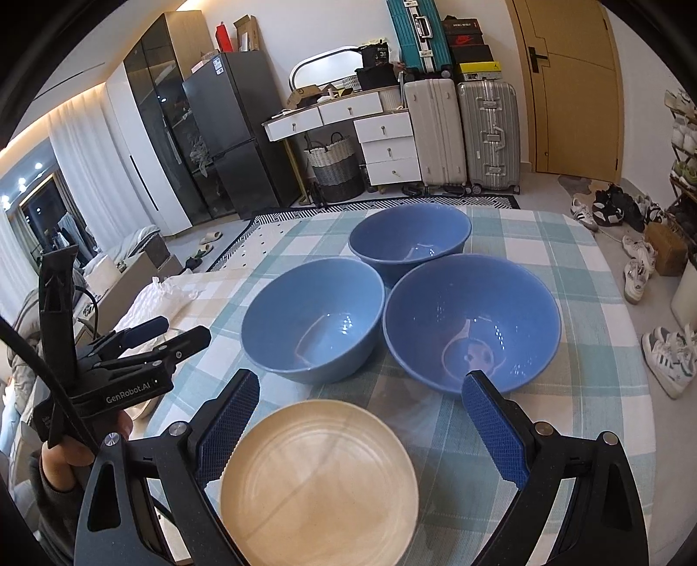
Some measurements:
true distance the bowls at (314, 322) to the cream plate at (318, 479): 23 cm.
spatial distance the spot at pixel (317, 132) to the spot at pixel (410, 325): 235 cm.
measured depth of the bowls at (314, 322): 40 cm.
